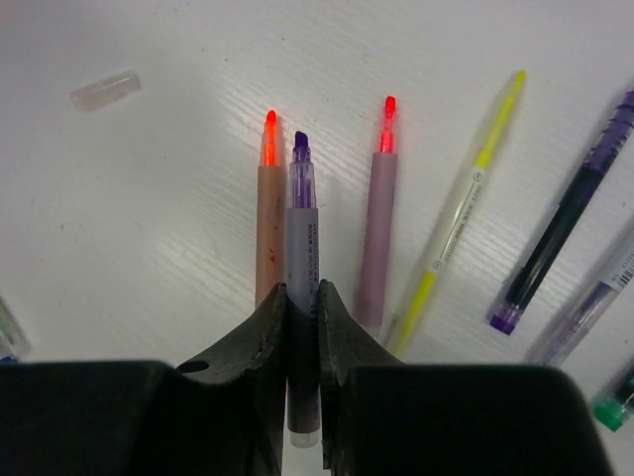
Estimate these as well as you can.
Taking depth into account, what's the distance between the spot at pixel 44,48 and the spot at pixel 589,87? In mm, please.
265 mm

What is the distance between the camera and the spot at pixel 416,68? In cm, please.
17.2 cm

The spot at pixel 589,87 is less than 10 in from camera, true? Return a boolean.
True

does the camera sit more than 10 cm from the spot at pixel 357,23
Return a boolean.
True

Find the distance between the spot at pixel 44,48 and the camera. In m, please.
0.206 m

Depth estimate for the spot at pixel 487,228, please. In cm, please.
16.9 cm

